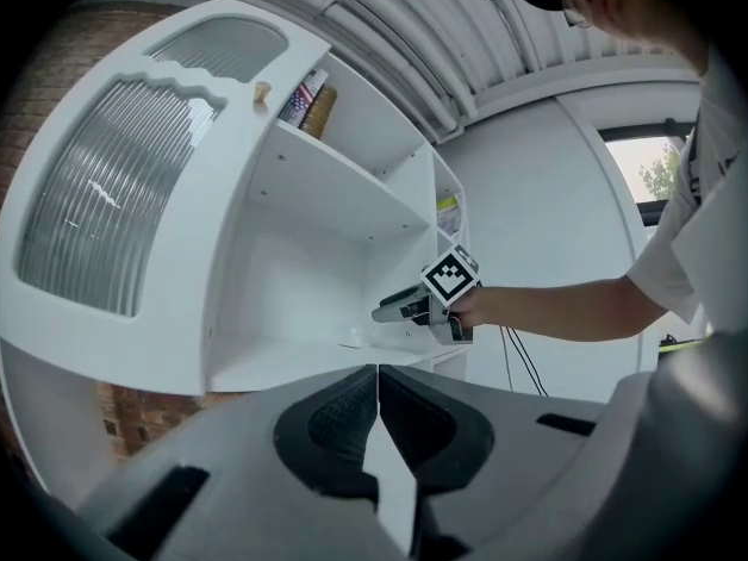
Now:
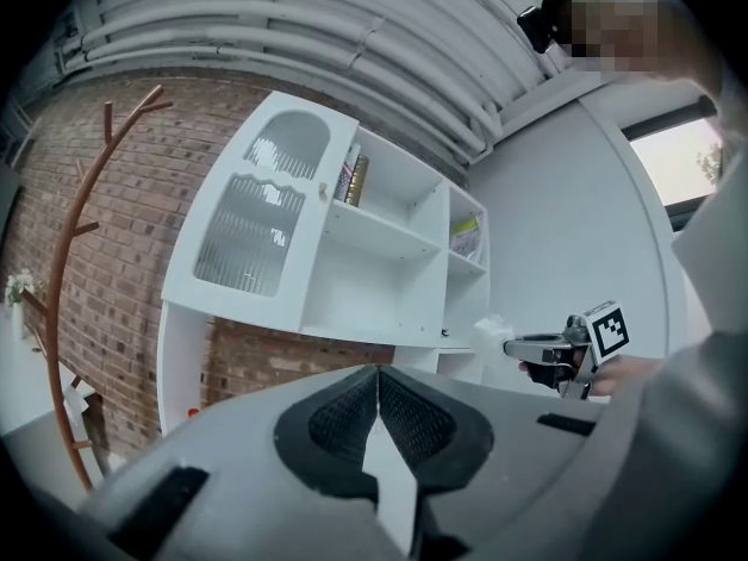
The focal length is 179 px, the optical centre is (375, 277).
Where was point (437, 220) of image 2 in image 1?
[420, 189]
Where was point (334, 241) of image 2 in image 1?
[274, 209]
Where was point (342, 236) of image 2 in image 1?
[287, 200]
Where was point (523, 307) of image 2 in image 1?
hidden
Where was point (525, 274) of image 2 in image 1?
[498, 260]
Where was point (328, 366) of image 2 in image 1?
hidden
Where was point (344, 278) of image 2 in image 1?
[290, 265]
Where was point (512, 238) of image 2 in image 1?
[482, 223]
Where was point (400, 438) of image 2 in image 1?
on the gripper
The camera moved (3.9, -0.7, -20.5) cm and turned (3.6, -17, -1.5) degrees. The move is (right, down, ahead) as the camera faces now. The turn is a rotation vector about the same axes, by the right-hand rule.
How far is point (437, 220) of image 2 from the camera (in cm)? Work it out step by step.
Match in image 1: (420, 189)
Lens distortion: small
Without the rotation = (420, 189) rotated by (-3.6, 17, 1.5) degrees = (483, 194)
Shift in x = 483 - 437 = 46 px
Pixels from centre = 483 - 375 = 108 px
Depth = (focal length × move right - pixels from centre × move ahead) / shift = (179 × 3.9 - 108 × (-20.5)) / 46 = (698.1 - (-2214)) / 46 = 2912.1 / 46 = 63.3 cm
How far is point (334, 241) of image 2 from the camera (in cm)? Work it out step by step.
Match in image 1: (274, 209)
Lens distortion: too large to triangulate
Depth by eye ≈ 66.0 cm
